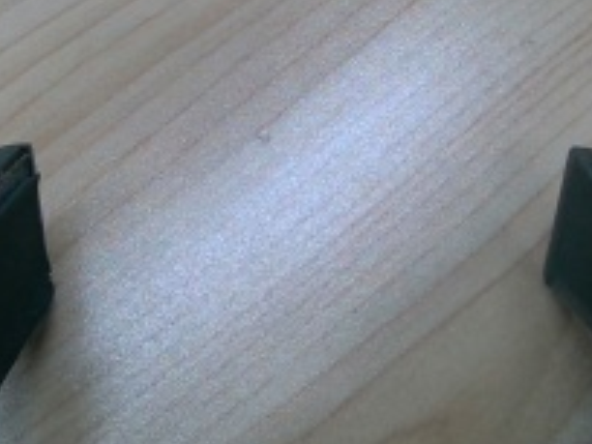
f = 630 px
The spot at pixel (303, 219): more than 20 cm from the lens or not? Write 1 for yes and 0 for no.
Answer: 0
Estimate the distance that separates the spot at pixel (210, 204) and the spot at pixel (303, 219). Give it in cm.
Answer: 1.6 cm.
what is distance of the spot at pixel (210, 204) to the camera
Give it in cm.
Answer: 10.7 cm.
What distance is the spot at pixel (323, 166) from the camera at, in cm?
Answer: 11.1 cm.
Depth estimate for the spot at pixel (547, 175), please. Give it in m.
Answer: 0.114 m.
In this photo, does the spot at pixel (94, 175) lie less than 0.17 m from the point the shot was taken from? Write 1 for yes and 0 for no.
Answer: 1
